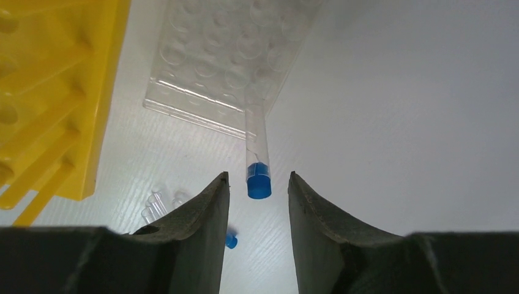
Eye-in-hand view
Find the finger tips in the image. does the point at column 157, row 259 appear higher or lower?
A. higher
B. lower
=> B
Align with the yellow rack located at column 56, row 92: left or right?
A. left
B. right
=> A
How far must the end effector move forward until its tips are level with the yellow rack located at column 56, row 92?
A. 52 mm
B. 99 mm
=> A
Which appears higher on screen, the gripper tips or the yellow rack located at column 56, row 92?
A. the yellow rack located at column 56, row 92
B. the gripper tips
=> A
